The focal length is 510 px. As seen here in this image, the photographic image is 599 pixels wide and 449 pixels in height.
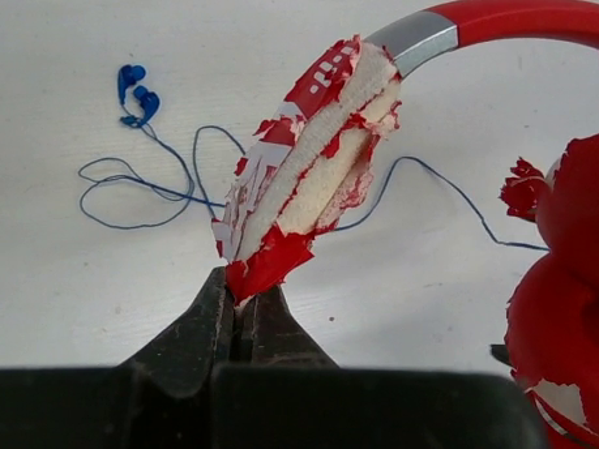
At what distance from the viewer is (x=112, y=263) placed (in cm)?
40.5

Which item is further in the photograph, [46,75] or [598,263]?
[46,75]

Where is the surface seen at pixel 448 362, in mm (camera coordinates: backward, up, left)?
(-537, -142, -153)

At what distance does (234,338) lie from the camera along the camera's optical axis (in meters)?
0.100

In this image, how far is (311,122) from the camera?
10.9 cm

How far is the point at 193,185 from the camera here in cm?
42.9

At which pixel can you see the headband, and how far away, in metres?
(309, 174), 0.111 metres

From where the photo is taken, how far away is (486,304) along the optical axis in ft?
1.819

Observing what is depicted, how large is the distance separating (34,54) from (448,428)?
0.431 metres

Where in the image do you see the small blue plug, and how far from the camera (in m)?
(137,93), 0.401 m

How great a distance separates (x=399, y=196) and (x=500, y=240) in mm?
134

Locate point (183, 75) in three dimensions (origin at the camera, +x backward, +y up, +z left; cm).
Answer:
(-42.4, 12.5, 9.8)

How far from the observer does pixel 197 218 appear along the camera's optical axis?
0.432 m

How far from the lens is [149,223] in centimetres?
41.6

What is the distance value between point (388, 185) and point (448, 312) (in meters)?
0.147

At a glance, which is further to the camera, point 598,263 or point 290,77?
point 290,77

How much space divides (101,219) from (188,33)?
0.172 m

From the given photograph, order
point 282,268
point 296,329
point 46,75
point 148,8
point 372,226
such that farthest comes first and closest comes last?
point 372,226, point 148,8, point 46,75, point 282,268, point 296,329

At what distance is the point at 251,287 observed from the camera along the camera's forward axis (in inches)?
4.65
